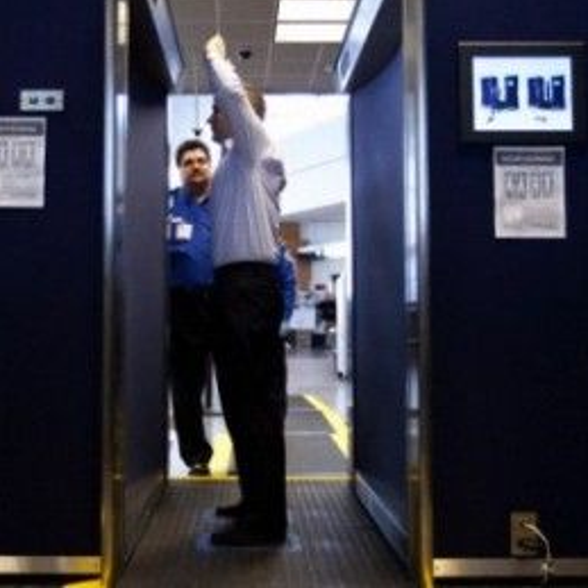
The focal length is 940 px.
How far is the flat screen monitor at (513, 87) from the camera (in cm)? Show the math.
Endpoints: (459, 92), (583, 92)
True span ≈ 34.9 cm
Span in pixels = 583 - 459 = 124 px
Depth = focal length · true span / span in pixels = 940 · 34.9 / 124 = 264.6 cm
